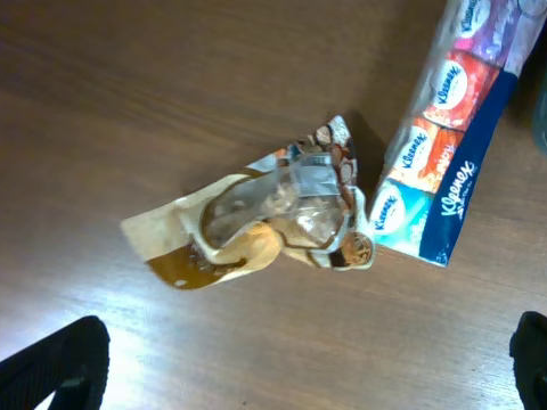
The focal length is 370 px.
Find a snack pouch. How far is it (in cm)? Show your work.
Pixel: (284, 206)
Opposite edges: (167, 282), (357, 189)
Size in the image = √((357 - 167)² + (282 - 189)²) = 212 px
Actual size ≈ 17.9 cm
Depth = focal length × actual size / size in the image = 370 × 17.9 / 212 = 31.2 cm
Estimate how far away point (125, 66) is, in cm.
36.4
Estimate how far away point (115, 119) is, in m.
0.369
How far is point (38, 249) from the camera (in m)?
0.387
